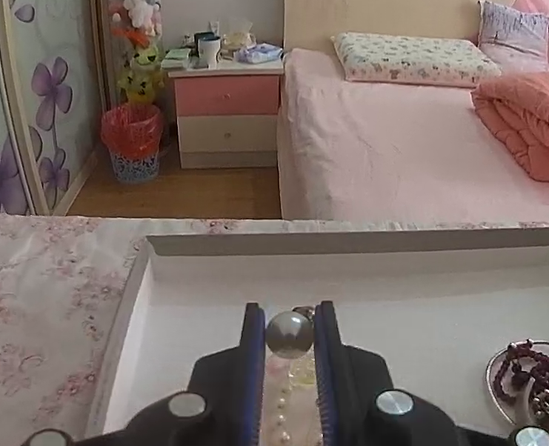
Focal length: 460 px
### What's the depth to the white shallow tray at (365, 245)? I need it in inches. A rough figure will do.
11 in

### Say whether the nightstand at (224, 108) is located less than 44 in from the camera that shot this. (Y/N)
N

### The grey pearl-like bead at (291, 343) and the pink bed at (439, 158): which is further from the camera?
The pink bed

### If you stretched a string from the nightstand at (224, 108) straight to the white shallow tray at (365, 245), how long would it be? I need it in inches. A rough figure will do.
65 in

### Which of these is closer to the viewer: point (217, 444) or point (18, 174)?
Point (217, 444)

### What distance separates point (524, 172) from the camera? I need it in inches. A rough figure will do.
43 in

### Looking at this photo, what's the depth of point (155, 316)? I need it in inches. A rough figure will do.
10 in

